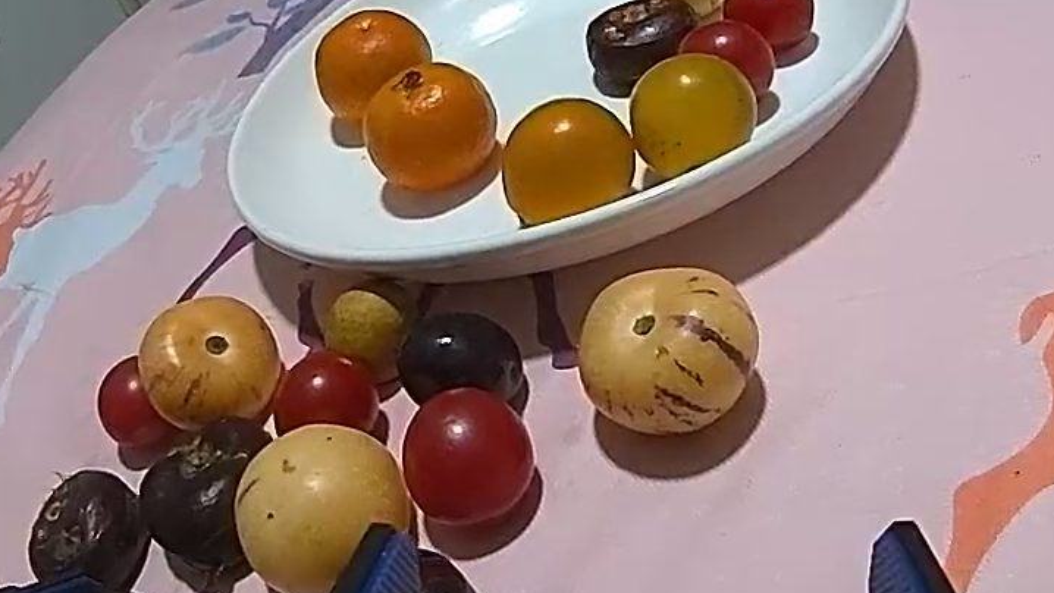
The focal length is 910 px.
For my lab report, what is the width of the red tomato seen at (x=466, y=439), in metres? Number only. 0.030
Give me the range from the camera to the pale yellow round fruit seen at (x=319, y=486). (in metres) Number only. 0.188
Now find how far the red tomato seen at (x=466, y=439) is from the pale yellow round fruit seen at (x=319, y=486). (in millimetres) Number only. 35
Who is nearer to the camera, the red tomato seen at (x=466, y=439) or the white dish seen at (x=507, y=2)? red tomato
